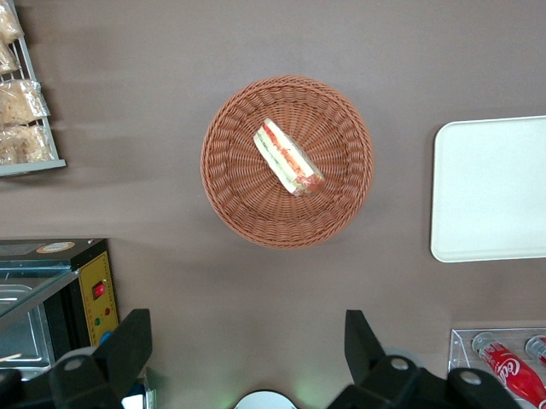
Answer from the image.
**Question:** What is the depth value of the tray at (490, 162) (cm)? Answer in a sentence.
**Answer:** The z-distance from the camera to the tray at (490, 162) is 59.8 cm.

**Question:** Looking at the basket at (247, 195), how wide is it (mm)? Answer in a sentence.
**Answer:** The physical width of the basket at (247, 195) comes out to 291 mm.

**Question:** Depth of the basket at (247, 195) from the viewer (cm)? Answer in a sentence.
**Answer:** From the lens, the basket at (247, 195) is about 61.9 cm away.

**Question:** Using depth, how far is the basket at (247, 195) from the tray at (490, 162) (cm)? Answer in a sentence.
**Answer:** distance from the basket at (247, 195) to the tray at (490, 162) is roughly 44.7 cm

